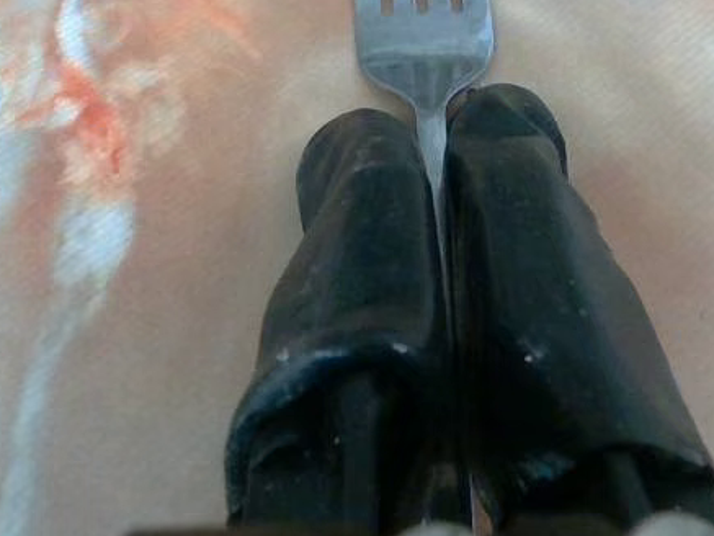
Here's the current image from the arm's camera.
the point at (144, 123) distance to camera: 11.1 centimetres
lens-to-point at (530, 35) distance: 10.9 centimetres
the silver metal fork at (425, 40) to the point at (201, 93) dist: 4.0 centimetres
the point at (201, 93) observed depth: 11.2 centimetres
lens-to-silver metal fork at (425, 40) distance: 11.3 centimetres
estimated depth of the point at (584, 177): 10.0 centimetres
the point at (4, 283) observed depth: 10.3 centimetres
